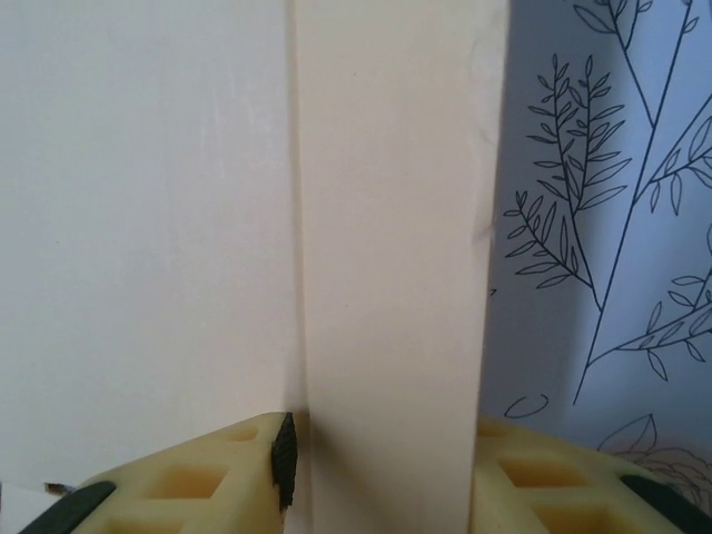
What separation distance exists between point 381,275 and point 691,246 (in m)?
0.07

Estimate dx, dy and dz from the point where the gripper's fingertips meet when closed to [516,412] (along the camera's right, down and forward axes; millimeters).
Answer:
(38, 0, 13)

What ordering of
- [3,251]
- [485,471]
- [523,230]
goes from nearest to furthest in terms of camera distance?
[485,471] < [523,230] < [3,251]

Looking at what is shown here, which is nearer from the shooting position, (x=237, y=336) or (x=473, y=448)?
(x=473, y=448)

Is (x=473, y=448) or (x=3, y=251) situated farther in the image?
(x=3, y=251)

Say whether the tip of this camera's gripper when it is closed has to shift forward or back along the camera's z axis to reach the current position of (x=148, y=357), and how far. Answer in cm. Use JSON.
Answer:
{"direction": "forward", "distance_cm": 2.1}

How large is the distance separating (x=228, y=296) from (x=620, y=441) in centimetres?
10.2

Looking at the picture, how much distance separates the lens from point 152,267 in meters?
0.11

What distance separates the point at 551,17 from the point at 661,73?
0.081 ft

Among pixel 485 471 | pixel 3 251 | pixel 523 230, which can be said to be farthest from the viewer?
pixel 3 251

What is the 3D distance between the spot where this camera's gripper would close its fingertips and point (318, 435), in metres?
0.01

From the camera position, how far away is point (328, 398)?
0.273ft

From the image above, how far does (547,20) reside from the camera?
0.09 metres

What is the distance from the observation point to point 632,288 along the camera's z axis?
0.316 feet

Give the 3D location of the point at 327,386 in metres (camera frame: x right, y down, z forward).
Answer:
(-0.006, 0.023, 0.083)

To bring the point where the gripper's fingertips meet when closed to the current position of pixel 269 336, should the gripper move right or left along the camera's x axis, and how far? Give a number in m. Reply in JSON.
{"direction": "left", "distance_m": 0.022}

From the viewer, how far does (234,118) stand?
94 mm

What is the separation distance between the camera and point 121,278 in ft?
0.37

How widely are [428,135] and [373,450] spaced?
57mm

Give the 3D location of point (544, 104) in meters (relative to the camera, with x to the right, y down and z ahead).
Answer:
(0.038, -0.034, 0.089)

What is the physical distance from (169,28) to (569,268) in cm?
10.2

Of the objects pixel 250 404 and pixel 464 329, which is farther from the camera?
pixel 250 404

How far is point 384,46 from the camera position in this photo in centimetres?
6.7

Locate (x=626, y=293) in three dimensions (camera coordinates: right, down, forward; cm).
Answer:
(6.0, 0.6, 9.7)

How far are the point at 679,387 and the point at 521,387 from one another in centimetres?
3.6

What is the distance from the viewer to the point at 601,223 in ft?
0.31

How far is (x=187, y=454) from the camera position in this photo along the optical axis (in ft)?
0.23
